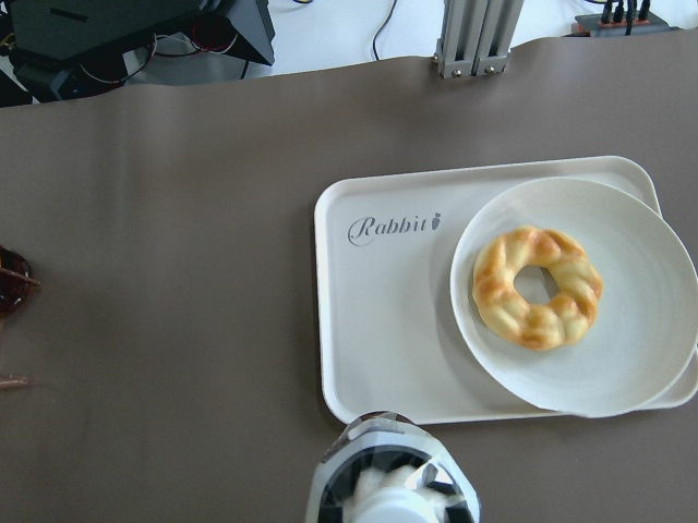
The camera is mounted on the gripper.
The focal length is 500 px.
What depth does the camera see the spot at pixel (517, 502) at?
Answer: 39.2 centimeters.
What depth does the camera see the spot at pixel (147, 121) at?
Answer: 52.0 centimeters.
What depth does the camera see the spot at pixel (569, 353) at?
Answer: 41.7 centimeters.
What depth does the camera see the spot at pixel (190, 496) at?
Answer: 41.2 centimeters.
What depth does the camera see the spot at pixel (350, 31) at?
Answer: 66.8 centimeters.
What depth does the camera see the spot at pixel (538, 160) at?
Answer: 47.4 centimeters.
